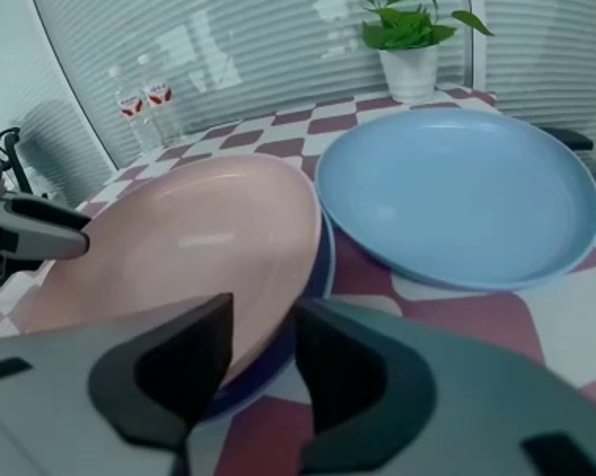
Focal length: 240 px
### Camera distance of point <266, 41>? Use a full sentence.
The camera is separated from point <266, 41> by 396 mm.

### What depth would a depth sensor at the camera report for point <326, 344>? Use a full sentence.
Point <326, 344> lies at roughly 86 mm from the camera.

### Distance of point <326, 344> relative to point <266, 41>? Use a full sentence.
The straight-line distance between point <266, 41> and point <326, 344> is 557 mm.

